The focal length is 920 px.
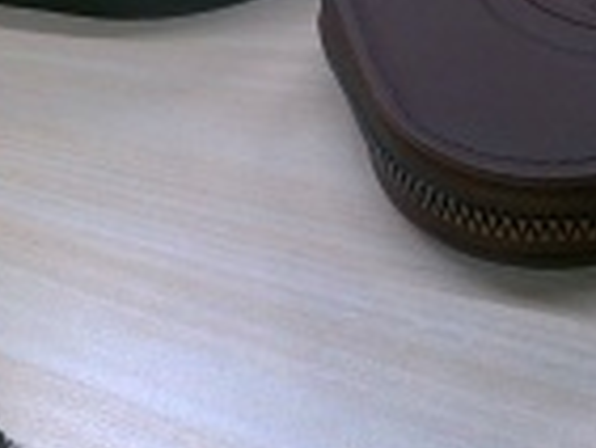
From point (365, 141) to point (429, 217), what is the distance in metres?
0.023

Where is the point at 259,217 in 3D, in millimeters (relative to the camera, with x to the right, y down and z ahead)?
(-8, -1, 193)

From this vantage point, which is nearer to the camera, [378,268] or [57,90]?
[378,268]

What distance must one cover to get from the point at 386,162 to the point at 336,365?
0.130 feet

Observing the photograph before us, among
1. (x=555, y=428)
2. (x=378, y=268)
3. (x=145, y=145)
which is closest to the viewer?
(x=555, y=428)

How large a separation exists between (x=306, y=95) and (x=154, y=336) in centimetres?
6.7

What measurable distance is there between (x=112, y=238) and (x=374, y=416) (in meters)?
0.072

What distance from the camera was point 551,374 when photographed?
15.8 cm

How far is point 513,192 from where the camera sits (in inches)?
6.05

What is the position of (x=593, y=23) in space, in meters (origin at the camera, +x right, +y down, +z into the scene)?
(0.051, -0.035, 0.167)

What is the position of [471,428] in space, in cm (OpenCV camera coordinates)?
(2.9, 3.4, 15.6)

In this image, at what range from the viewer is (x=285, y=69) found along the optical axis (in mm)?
217

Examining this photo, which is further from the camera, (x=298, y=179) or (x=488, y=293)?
(x=298, y=179)

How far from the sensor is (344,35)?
0.183 meters

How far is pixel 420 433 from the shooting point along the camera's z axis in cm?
15.7

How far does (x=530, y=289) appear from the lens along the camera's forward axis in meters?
0.169

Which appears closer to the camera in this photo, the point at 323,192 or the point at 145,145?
the point at 323,192

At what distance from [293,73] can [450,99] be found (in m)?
0.061

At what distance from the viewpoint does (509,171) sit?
0.151 metres

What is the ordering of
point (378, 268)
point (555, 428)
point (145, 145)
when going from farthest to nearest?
1. point (145, 145)
2. point (378, 268)
3. point (555, 428)

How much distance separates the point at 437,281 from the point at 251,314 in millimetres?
36

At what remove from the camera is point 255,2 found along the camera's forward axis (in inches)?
9.24

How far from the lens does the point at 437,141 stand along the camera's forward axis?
0.158m
